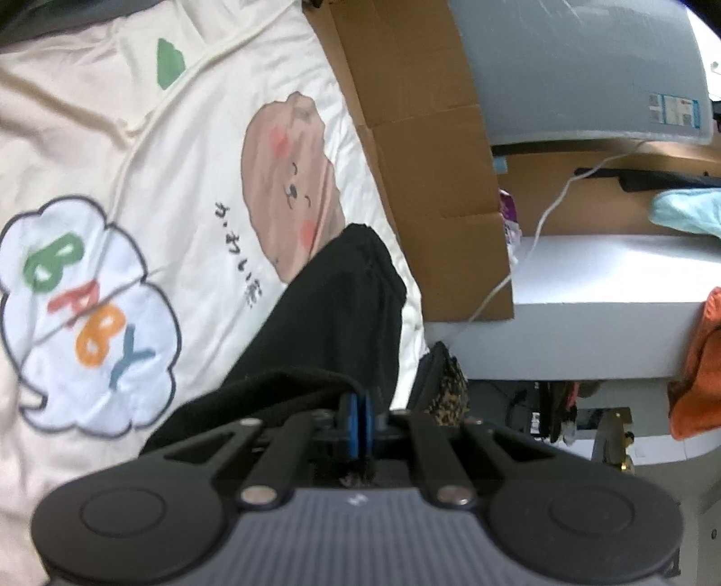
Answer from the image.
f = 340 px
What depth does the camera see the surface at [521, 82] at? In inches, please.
I'd estimate 17.6 inches.
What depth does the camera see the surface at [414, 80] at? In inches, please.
The surface at [414, 80] sits about 19.3 inches away.
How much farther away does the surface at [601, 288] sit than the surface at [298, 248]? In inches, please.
9.2 inches more distance.
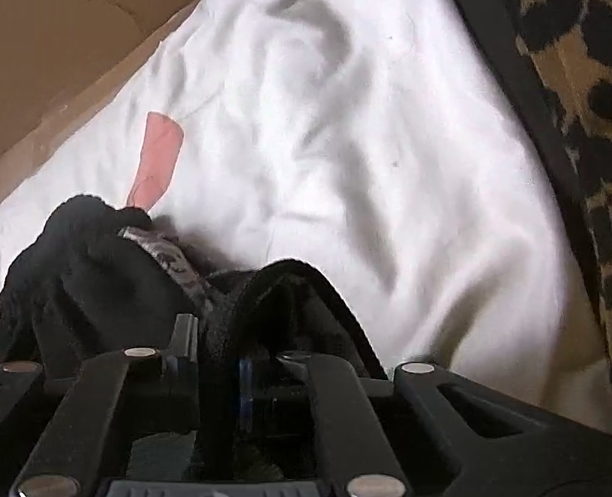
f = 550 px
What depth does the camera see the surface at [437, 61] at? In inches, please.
I'd estimate 8.4 inches.
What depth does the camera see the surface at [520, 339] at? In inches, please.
The surface at [520, 339] sits about 6.5 inches away.
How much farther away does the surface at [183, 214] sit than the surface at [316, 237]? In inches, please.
2.7 inches more distance.
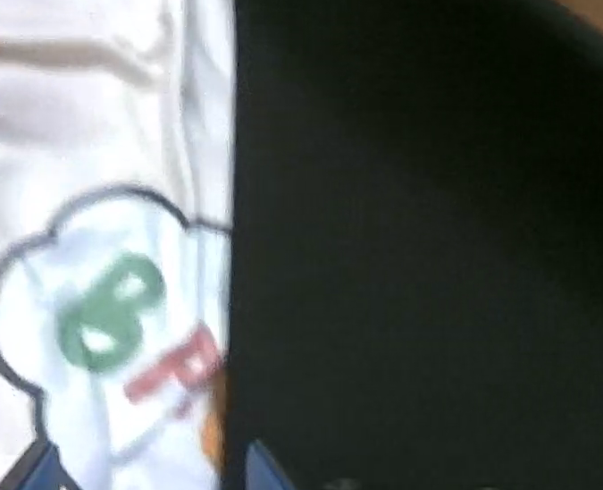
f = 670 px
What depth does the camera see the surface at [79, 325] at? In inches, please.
I'd estimate 7.9 inches.
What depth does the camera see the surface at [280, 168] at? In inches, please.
The surface at [280, 168] sits about 9.9 inches away.
